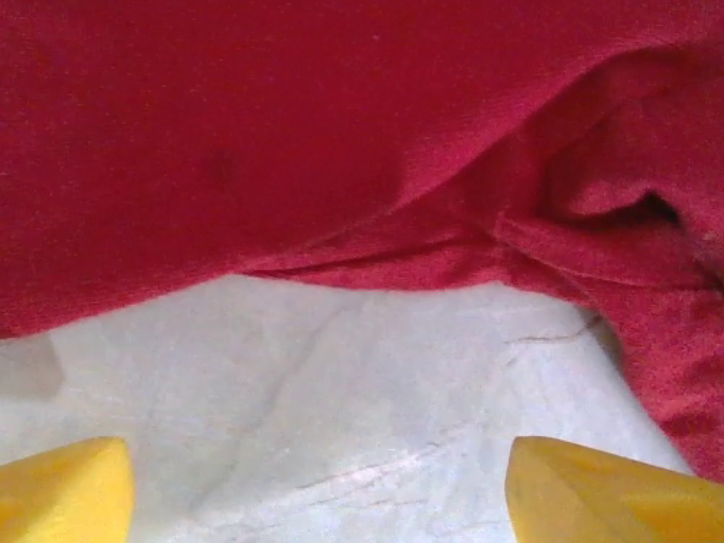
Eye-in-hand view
Estimate the distance between the camera and the spot at pixel (718, 74). Answer in cm. Roughly is fine. Approximately 13 centimetres.
Estimate the distance between the camera and the spot at pixel (558, 332). Answer in cm. Roughly is fine. Approximately 13 centimetres.
Estimate the distance between the camera and the spot at pixel (119, 252). Answer in cm. Roughly is fine. Approximately 9 centimetres.
Estimate the distance between the camera and the spot at pixel (455, 457). Answer in cm. Roughly is fine. Approximately 12 centimetres.
Estimate the distance between the camera and the spot at pixel (616, 153). Answer in cm. Roughly is fine. Approximately 12 centimetres.
Estimate the distance between the camera and the spot at pixel (369, 506). Answer in cm. Roughly is fine. Approximately 12 centimetres.
